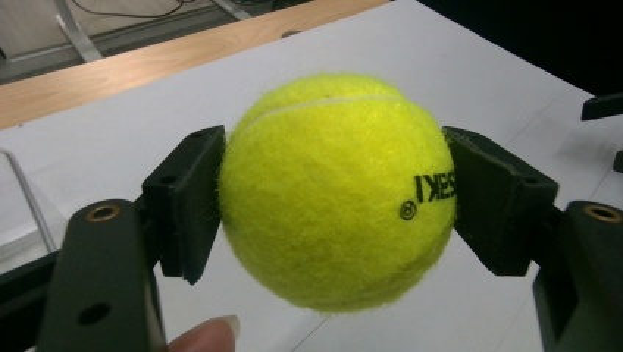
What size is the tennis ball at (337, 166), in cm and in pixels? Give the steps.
True span ≈ 6.5 cm
Edge pixels: (337, 75), (337, 311)
Span in pixels = 311 - 75 = 236 px
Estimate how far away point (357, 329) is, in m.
0.215
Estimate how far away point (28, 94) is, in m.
0.341
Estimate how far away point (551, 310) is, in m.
0.068
